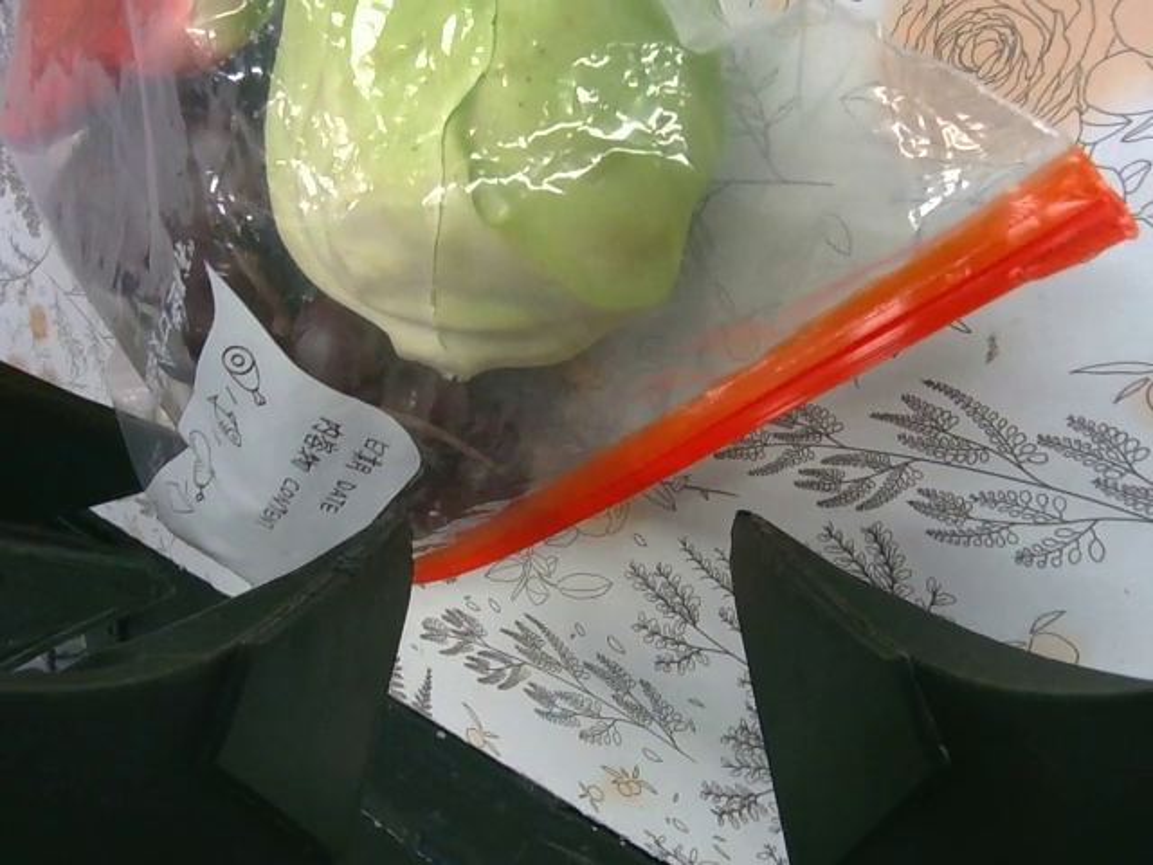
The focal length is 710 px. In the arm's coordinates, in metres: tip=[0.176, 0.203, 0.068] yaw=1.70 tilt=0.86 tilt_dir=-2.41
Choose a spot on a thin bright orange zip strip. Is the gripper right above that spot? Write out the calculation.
Thin bright orange zip strip: at (1063, 217)
Going straight down, the gripper lands at: (604, 515)
Gap right in the image ~ 0.080 m
Gap up in the image ~ 0.058 m
Image right, in the arm's axes = (cos(yaw), sin(yaw)) = (cos(1.70), sin(1.70)) = (-0.129, 0.992)
Image up, in the arm's axes = (-sin(yaw), cos(yaw)) = (-0.992, -0.129)
Move = gap right * image right + gap up * image up = 0.080 * (-0.129, 0.992) + 0.058 * (-0.992, -0.129) = (-0.068, 0.072) m
New position = tip + move = (0.176, 0.203) + (-0.068, 0.072) = (0.108, 0.275) m
Length of the move = sqrt((-0.068)**2 + 0.072**2) = 0.099 m
Lined up (within 0.02 m)? 0.099 >= 0.02, so no
